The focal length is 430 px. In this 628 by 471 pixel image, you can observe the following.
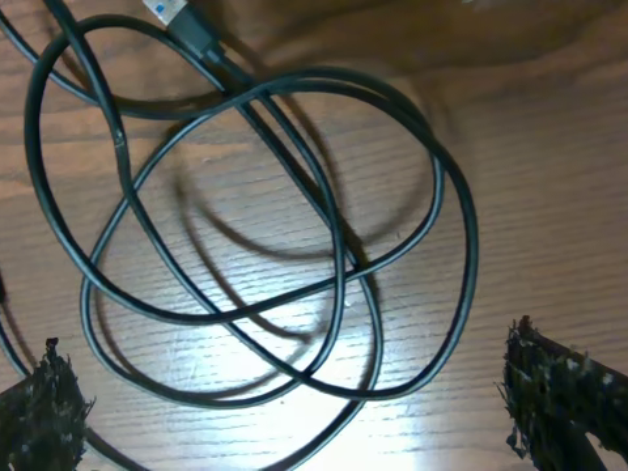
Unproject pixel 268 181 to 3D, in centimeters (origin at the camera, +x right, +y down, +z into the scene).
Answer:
(-2.1, -2.5, 19.3)

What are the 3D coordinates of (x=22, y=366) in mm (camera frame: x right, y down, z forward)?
(-155, 70, 212)

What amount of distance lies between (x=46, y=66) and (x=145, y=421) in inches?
7.10

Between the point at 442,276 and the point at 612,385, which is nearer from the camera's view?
the point at 612,385

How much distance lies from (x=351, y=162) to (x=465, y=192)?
0.050 meters

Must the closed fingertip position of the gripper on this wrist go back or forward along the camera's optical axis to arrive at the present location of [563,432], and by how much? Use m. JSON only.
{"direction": "back", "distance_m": 0.023}

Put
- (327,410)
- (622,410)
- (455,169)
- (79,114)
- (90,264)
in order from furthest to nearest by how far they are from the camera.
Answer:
(327,410) → (79,114) → (455,169) → (90,264) → (622,410)

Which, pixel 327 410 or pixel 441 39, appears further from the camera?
pixel 327 410

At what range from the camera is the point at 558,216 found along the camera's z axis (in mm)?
195

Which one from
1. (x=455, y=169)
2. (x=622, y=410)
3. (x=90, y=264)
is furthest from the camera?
(x=455, y=169)

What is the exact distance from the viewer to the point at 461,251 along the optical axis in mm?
199

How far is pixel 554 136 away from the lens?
18.8cm

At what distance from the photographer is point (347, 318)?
20.6 cm

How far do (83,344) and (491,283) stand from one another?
205 millimetres

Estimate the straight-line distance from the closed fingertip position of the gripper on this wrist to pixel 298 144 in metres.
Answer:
0.108

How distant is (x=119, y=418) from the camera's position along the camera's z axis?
22.0 centimetres

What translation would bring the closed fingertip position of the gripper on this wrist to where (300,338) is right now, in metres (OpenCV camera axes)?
(0.001, 0.016, 0.114)

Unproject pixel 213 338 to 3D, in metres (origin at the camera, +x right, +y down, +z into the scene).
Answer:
(-0.050, 0.051, 0.210)

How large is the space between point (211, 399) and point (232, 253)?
80 mm

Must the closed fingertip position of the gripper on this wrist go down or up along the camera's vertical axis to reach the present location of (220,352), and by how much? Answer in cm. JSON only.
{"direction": "down", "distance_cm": 2.5}

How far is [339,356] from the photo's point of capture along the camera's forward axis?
21.0 cm

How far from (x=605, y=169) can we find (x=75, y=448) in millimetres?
218

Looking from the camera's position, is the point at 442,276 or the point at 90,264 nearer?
the point at 90,264

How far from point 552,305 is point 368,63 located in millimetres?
138

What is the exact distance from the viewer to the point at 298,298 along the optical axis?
0.196m

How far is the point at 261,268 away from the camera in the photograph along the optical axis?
0.662ft

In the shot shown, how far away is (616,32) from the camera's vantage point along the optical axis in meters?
0.179
